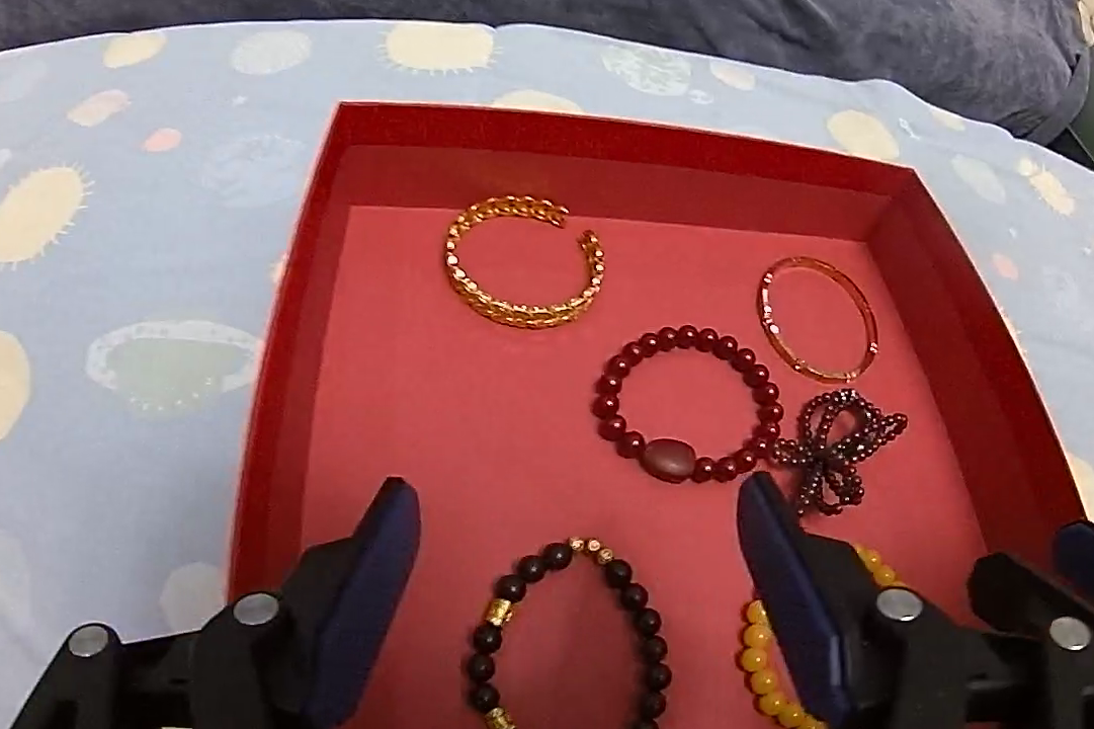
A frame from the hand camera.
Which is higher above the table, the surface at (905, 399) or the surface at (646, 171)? The surface at (646, 171).
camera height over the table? 17.1 cm.
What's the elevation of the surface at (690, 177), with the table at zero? 2.6 cm.
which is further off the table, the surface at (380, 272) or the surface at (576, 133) The surface at (576, 133).
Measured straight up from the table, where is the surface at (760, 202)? 1.7 cm.
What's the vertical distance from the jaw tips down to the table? 4.8 cm.
